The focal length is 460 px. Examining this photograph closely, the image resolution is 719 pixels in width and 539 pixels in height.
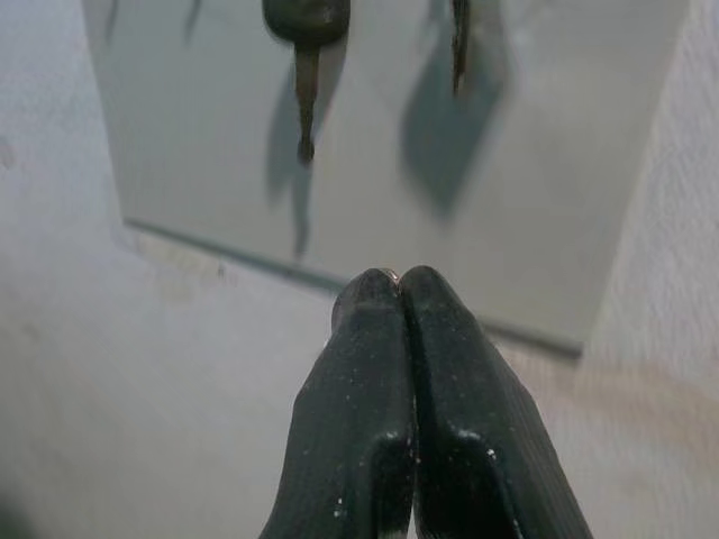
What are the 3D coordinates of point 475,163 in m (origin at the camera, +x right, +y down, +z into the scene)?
(0.046, -0.039, 0.177)

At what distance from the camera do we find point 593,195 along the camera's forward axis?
0.531 feet

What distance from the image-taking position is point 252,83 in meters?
0.218

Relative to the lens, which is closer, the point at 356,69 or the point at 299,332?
the point at 356,69

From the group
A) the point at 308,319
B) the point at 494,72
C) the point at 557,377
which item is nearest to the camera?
the point at 494,72

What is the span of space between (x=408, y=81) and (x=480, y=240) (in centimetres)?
7.0

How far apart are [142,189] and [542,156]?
0.251 meters

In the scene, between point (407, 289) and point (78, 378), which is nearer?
point (407, 289)

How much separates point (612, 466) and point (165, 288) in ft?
0.964

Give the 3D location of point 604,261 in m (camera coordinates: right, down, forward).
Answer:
(0.092, -0.001, 0.169)

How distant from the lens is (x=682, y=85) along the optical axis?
0.140 m

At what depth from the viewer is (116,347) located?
41.4 centimetres

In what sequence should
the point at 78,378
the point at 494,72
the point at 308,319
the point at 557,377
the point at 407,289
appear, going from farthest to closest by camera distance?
the point at 78,378
the point at 308,319
the point at 557,377
the point at 494,72
the point at 407,289

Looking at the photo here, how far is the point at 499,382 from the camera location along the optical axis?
0.064 m

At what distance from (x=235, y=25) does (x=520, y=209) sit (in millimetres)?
153

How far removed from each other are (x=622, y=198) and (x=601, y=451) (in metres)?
0.115

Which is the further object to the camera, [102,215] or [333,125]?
[102,215]

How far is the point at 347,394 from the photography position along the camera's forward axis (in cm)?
6.1

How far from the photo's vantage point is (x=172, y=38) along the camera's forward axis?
0.235 m

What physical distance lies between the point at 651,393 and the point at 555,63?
13.2cm

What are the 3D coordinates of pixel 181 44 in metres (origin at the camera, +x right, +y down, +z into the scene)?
(-0.090, -0.113, 0.233)

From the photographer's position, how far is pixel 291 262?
0.826 ft

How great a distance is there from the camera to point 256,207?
0.819 feet
